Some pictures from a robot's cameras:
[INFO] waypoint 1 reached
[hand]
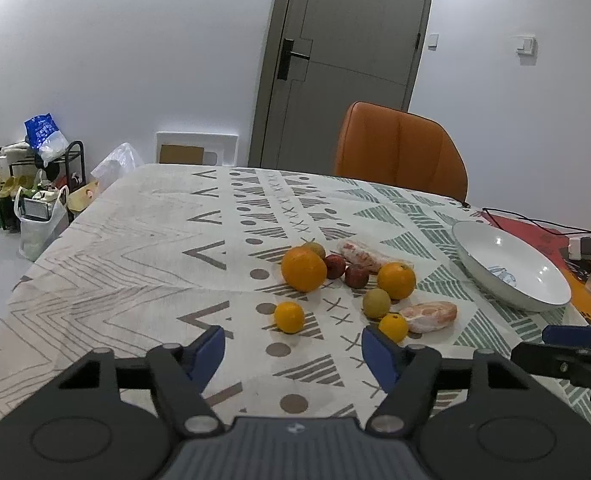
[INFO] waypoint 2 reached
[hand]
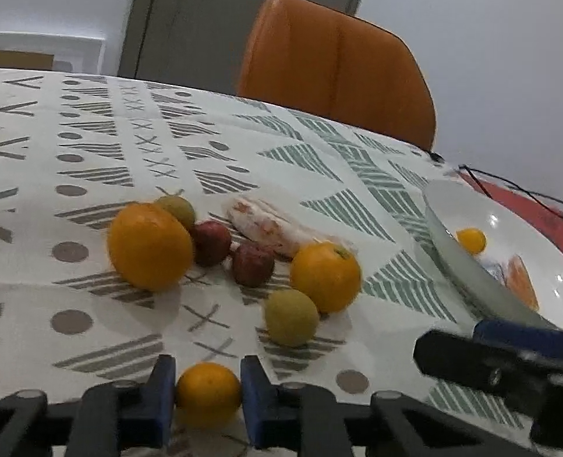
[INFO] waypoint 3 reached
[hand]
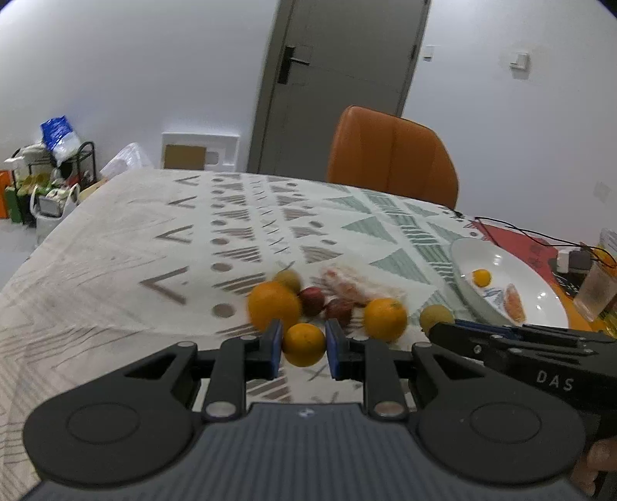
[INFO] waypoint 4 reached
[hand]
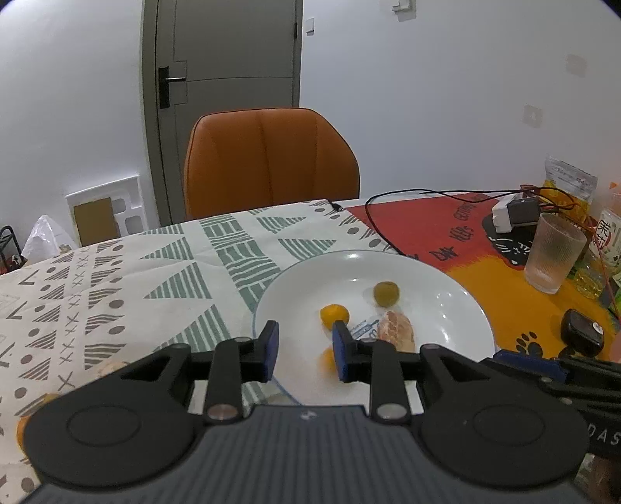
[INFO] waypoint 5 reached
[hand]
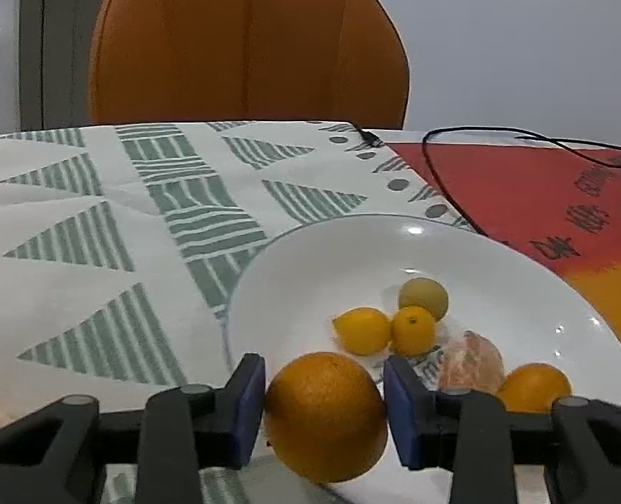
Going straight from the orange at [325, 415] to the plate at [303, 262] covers 15.5 cm.
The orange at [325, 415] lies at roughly 12.6 cm from the camera.
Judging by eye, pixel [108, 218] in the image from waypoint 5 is 31.9 cm from the camera.
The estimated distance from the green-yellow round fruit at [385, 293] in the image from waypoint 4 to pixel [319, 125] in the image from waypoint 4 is 61.7 cm.
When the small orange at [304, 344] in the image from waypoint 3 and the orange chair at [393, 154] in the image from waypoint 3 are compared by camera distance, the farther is the orange chair.
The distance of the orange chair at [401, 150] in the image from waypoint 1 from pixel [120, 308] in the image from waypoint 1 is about 87.8 cm.
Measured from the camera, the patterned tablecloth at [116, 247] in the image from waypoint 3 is 25.0 cm away.
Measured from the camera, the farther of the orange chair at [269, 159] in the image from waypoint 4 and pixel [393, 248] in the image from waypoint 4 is the orange chair at [269, 159] in the image from waypoint 4.
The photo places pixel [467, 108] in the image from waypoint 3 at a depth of 106.4 cm.
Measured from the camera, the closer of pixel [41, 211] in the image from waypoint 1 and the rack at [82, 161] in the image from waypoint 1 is pixel [41, 211] in the image from waypoint 1.
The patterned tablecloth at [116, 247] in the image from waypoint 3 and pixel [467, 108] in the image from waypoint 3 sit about 143.8 cm from each other.
